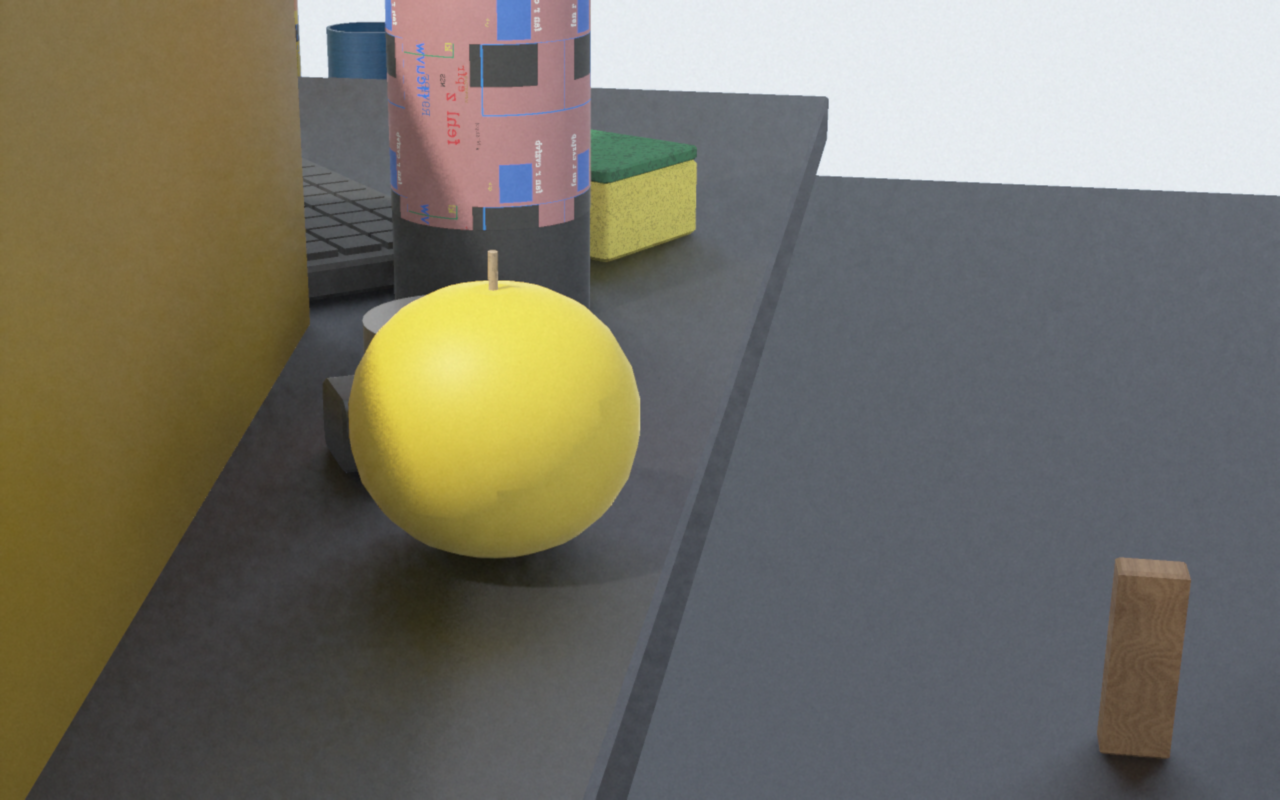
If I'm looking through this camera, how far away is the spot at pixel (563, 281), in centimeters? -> About 69.1 centimeters
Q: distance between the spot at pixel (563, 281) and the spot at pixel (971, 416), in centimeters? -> About 255.2 centimeters
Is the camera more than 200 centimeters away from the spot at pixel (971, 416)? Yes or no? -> Yes
